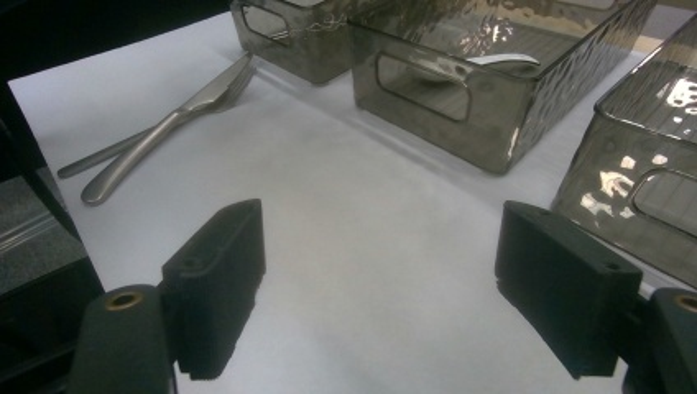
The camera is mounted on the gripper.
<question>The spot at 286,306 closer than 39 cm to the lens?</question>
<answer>Yes.</answer>
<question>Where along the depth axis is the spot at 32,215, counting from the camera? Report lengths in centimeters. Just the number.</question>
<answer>116</answer>
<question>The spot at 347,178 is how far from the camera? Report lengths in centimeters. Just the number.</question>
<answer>26</answer>
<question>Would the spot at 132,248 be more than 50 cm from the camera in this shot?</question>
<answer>No.</answer>
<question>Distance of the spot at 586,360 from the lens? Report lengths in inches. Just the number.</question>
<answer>3</answer>
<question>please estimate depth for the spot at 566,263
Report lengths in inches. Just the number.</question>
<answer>3</answer>
